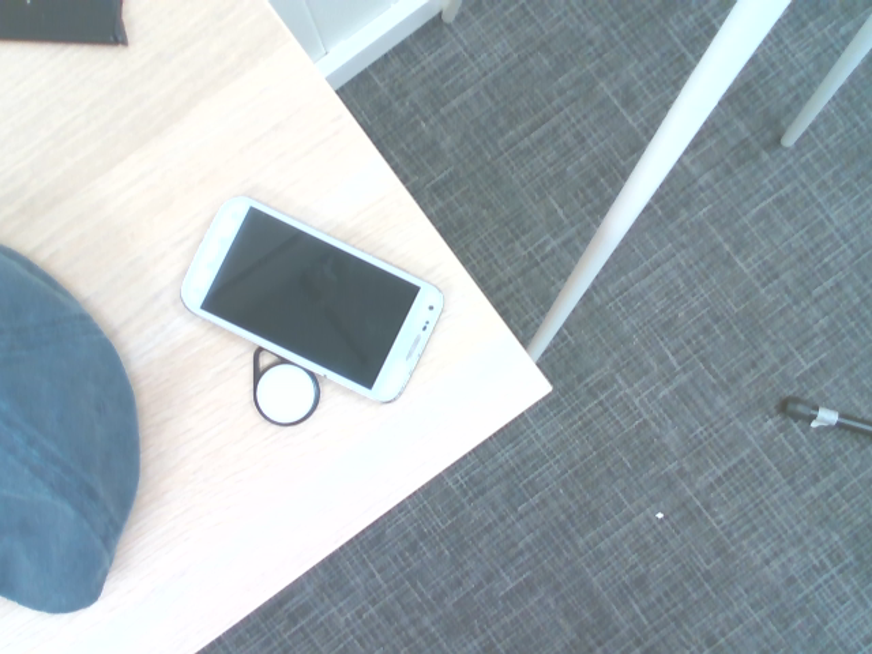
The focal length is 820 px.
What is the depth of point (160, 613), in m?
0.436
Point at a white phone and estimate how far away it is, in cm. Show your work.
Location: (314, 299)
Endpoints: (200, 246), (423, 351)
Size in the image = √((423 − 200)² + (351 − 246)²) = 246 px
Physical size ≈ 12.9 cm
Distance from the camera = focal length × physical size / size in the image = 820 × 12.9 / 246 = 43.0 cm
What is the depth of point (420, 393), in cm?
43.8
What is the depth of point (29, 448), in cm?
36.4
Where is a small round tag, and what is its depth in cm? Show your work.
Location: (286, 393)
Endpoints: (252, 379), (315, 408)
Size in the image = √((315 − 252)² + (408 − 379)²) = 69 px
Physical size ≈ 3.7 cm
Distance from the camera = focal length × physical size / size in the image = 820 × 3.7 / 69 = 44.0 cm
